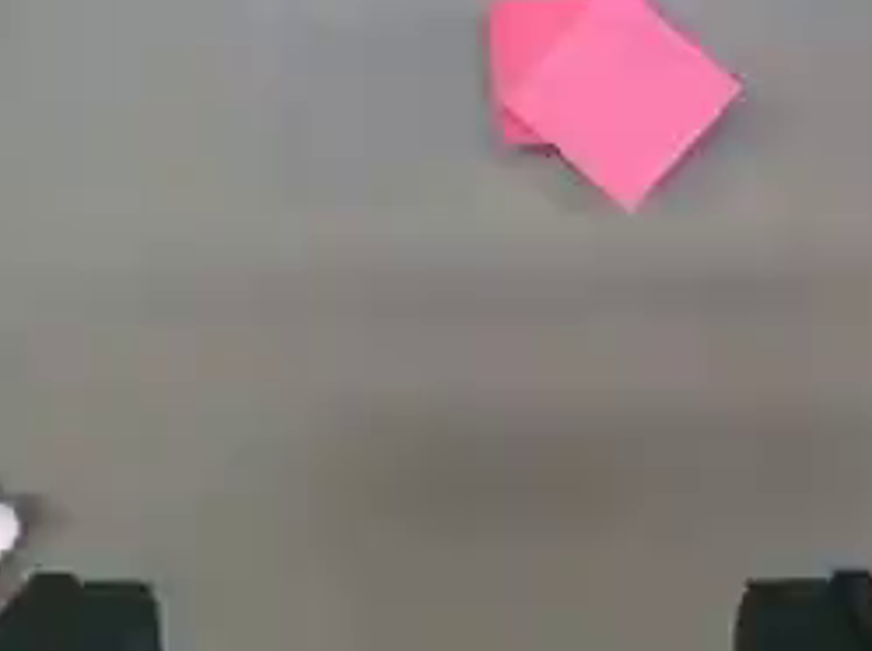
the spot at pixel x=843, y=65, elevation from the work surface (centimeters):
0.0
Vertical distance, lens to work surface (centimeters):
59.5
